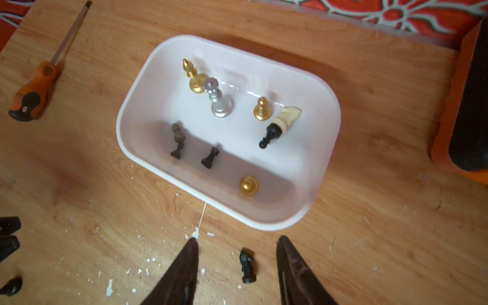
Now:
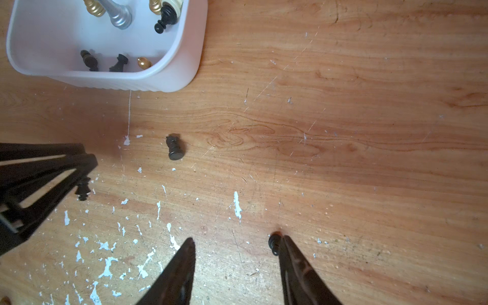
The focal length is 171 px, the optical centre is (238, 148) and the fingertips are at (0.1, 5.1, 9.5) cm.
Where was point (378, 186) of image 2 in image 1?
out of view
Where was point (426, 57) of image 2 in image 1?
out of view
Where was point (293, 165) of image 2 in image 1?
out of view
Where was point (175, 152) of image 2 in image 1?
[249, 277]
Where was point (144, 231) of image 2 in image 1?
out of view
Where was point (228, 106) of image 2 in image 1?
[311, 245]
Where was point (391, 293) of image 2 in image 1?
out of view
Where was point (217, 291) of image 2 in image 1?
out of view
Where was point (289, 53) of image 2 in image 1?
[385, 219]
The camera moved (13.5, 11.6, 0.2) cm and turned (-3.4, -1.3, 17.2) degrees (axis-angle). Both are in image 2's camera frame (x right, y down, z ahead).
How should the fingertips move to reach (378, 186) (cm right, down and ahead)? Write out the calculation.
Match in image 1: out of view, so can't triangulate
Depth ~ 17.1 cm
Right of the camera ~ 14.1 cm
Down from the camera ~ 3.5 cm
From the fingertips = (right, down, depth) - fingertips = (14.1, 3.5, 17.1) - (0.1, 5.1, 9.5) = (14.0, -1.6, 7.6) cm
Between the fingers? no
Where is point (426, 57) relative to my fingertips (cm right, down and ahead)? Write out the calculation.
Match in image 1: out of view, so can't triangulate
Depth ~ 17.4 cm
Right of the camera ~ 19.2 cm
Down from the camera ~ -8.7 cm
From the fingertips = (right, down, depth) - fingertips = (19.2, -8.7, 17.4) - (0.1, 5.1, 9.5) = (19.1, -13.8, 7.9) cm
Between the fingers? no
